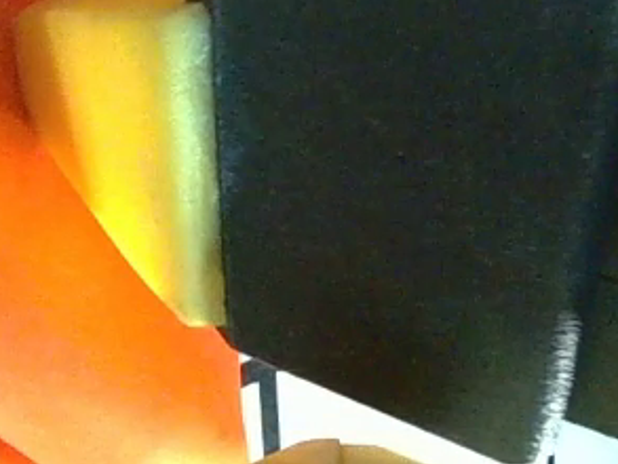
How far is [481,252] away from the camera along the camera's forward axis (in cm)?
7.1

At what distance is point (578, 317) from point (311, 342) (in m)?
0.025

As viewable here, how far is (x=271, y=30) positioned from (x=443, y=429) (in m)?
0.044

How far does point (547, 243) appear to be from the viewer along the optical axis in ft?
0.226

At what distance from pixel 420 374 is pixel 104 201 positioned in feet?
0.121

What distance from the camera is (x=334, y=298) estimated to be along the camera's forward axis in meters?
0.077

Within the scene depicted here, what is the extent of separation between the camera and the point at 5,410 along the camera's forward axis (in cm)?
10.0

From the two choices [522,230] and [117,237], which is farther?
[117,237]

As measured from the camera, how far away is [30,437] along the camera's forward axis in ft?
0.338

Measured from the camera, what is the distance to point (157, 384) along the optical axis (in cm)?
11.5

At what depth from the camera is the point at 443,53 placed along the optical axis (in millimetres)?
60

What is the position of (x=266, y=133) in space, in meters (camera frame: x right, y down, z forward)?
(-0.003, -0.008, 0.067)

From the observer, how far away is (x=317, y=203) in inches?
2.80

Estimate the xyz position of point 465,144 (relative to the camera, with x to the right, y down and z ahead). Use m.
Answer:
(0.012, -0.007, 0.065)

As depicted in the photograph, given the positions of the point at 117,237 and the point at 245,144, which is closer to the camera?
the point at 245,144

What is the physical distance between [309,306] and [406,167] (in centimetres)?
1.8

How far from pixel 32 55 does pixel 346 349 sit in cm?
4.6

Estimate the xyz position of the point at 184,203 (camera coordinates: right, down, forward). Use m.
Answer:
(-0.011, -0.003, 0.073)

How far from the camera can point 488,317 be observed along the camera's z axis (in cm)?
7.5

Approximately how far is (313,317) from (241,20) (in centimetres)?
3.0
